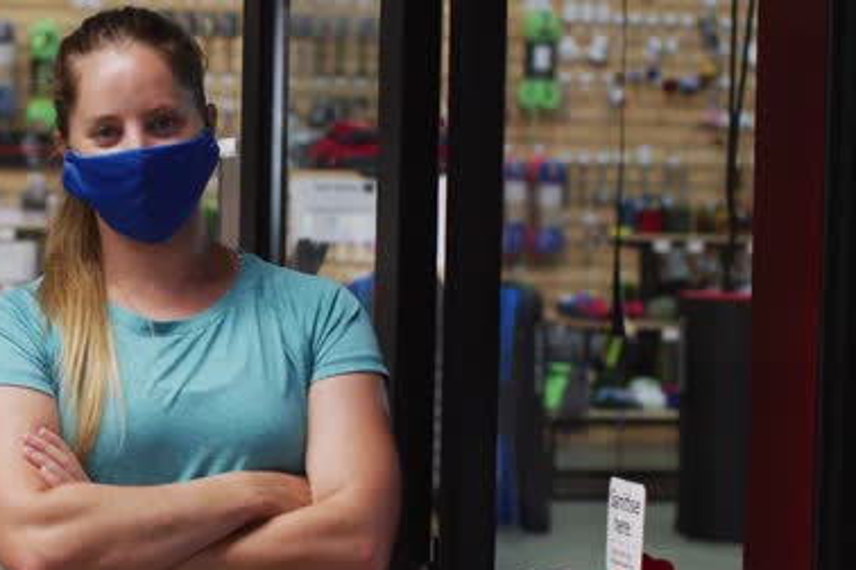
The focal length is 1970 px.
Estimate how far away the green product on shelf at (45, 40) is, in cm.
1174.2
